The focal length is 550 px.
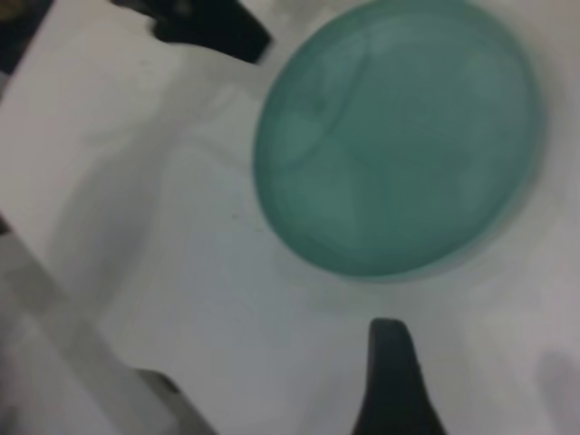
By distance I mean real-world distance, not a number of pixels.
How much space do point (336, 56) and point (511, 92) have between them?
134 millimetres

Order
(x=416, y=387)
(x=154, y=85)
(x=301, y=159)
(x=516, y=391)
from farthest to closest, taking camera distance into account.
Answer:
1. (x=154, y=85)
2. (x=301, y=159)
3. (x=516, y=391)
4. (x=416, y=387)

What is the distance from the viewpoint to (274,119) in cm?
43.1

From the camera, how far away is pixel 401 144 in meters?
0.38

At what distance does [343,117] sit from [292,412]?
8.46 inches

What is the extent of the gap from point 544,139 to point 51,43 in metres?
0.58

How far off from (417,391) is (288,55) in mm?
407

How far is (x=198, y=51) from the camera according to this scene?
20.74 inches

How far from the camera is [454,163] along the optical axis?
359 millimetres

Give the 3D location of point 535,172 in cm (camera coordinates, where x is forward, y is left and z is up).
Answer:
(33.2, -14.9, 3.0)

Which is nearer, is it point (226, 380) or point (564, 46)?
point (564, 46)

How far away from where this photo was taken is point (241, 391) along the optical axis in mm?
403

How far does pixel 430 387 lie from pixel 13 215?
1.626 ft

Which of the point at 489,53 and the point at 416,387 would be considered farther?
the point at 489,53

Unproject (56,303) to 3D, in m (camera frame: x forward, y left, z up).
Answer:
(1.132, 0.465, -0.165)

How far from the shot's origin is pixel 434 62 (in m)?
0.38

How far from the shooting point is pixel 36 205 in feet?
1.97

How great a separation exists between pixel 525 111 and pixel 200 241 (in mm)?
263

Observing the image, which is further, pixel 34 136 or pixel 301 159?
pixel 34 136

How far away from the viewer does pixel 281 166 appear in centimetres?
42.1

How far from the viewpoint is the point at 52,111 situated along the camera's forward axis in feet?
2.08

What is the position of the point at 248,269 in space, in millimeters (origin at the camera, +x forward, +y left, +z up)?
(428, 28, -37)

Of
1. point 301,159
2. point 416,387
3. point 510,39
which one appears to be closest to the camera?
point 416,387
